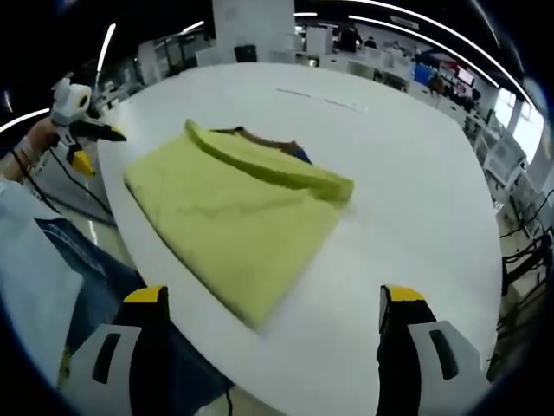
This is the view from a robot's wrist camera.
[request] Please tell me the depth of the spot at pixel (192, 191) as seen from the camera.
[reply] 0.232 metres.
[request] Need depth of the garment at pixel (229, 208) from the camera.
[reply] 0.212 metres.
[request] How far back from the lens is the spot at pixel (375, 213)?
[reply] 0.202 metres.
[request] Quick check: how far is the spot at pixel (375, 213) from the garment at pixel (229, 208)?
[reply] 0.177 metres.
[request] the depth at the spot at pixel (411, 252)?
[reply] 0.164 metres.
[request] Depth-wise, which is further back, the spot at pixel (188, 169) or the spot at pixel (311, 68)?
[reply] The spot at pixel (311, 68).
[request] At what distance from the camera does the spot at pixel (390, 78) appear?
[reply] 2.531 metres.
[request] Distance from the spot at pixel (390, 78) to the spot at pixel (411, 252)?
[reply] 4.314 metres.
